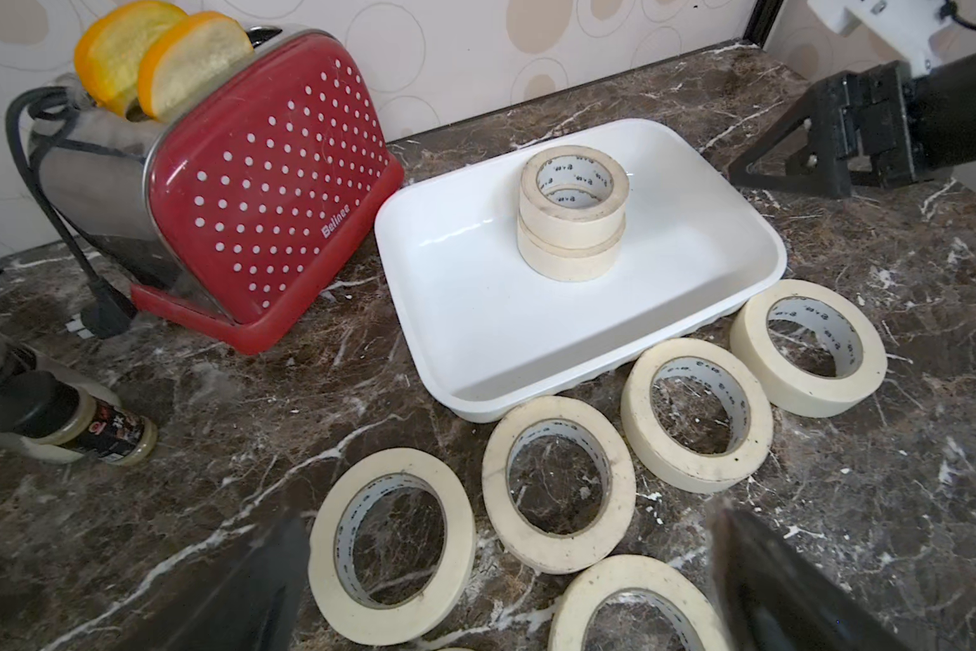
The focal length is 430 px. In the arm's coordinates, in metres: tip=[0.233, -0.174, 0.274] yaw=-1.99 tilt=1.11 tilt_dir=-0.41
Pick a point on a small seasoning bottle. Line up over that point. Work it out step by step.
Small seasoning bottle: at (45, 409)
Spot straight below the gripper: (514, 597)
Error right in the picture: about -0.320 m
Error up in the picture: about 0.095 m
Picture right, in the arm's axes = (cos(yaw), sin(yaw)) = (cos(-1.99), sin(-1.99)) = (-0.407, -0.913)
Picture up, in the arm's axes = (-sin(yaw), cos(yaw)) = (0.913, -0.407)
Move = error right * picture right + error up * picture up = -0.320 * (-0.407, -0.913) + 0.095 * (0.913, -0.407) = (0.217, 0.253) m
Goal = tip + move = (0.233, -0.174) + (0.217, 0.253) = (0.450, 0.079) m
Distance to move = sqrt(0.217^2 + 0.253^2) = 0.333 m
Lined up to begin with (within 0.02 m)? 0.333 >= 0.02, so no
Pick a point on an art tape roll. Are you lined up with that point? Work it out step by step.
Art tape roll: at (806, 393)
Spot straight below the gripper: (514, 597)
Error right in the picture: about 0.244 m
Error up in the picture: about 0.130 m
Picture right, in the arm's axes = (cos(yaw), sin(yaw)) = (cos(-1.99), sin(-1.99)) = (-0.407, -0.913)
Picture up, in the arm's axes = (-sin(yaw), cos(yaw)) = (0.913, -0.407)
Move = error right * picture right + error up * picture up = 0.244 * (-0.407, -0.913) + 0.130 * (0.913, -0.407) = (0.019, -0.276) m
Goal = tip + move = (0.233, -0.174) + (0.019, -0.276) = (0.252, -0.450) m
Distance to move = sqrt(0.019^2 + (-0.276)^2) = 0.277 m
Lined up (within 0.02 m)? 0.277 >= 0.02, so no
